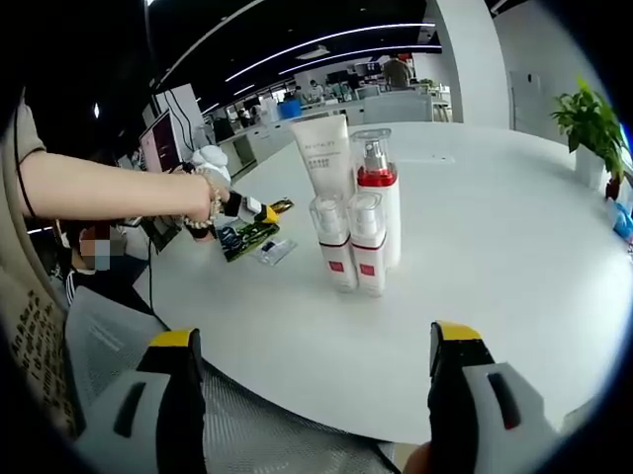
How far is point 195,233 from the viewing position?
0.277 m

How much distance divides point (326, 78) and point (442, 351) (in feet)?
17.707

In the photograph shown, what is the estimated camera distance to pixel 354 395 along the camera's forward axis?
14.6 cm

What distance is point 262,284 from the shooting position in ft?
0.956

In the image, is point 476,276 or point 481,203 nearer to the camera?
point 476,276

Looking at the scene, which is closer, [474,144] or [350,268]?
[350,268]

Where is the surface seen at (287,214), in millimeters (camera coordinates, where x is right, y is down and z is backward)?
(-57, -43, -429)

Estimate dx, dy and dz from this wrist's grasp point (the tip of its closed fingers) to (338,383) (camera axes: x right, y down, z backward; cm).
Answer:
(1.1, 8.5, -3.2)

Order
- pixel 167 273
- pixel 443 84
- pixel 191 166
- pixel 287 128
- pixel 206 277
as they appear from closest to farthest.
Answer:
1. pixel 191 166
2. pixel 206 277
3. pixel 167 273
4. pixel 287 128
5. pixel 443 84

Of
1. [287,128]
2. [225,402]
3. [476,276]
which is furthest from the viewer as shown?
[287,128]

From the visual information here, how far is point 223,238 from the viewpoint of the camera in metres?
0.423

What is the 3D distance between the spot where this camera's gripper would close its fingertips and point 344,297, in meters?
0.116

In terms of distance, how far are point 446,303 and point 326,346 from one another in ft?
0.457

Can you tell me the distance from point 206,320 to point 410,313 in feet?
0.907

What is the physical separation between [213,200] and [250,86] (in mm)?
5464

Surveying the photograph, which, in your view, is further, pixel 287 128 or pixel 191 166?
pixel 287 128

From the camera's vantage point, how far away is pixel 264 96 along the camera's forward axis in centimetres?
423.1

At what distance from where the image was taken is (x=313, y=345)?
0.659 feet

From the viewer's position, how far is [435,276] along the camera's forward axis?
8.65 inches

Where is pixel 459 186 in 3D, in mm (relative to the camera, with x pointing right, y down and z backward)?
(298, -102, -346)

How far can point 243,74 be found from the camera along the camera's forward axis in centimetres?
374.7

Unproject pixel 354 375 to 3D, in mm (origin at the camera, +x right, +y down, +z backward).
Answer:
(38, 133, -163)

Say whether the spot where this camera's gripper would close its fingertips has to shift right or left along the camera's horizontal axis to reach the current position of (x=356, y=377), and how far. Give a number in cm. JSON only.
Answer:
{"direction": "right", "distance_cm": 2.8}

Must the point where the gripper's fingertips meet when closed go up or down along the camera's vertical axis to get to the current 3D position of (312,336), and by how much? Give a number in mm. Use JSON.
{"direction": "down", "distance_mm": 55}

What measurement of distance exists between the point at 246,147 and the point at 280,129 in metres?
1.021

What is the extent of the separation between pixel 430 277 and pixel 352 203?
143 mm

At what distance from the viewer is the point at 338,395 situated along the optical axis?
0.150m
